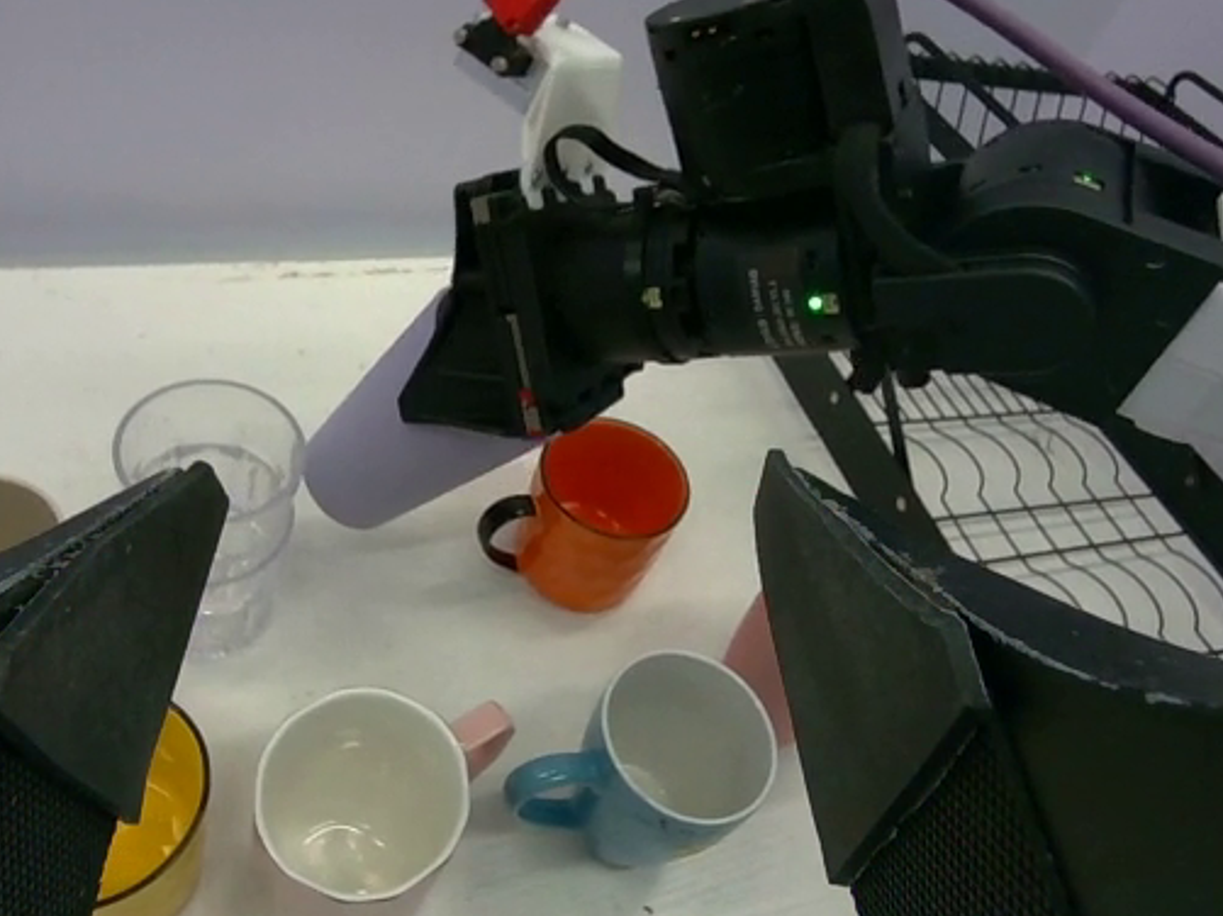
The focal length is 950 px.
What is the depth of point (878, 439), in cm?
63.8
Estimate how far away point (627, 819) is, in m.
0.413
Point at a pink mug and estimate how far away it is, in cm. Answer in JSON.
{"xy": [361, 773], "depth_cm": 41.4}
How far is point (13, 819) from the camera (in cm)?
9.4
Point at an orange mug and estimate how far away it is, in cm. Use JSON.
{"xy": [605, 500], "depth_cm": 59.5}
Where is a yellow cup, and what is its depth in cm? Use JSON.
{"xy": [152, 900], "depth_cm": 36.8}
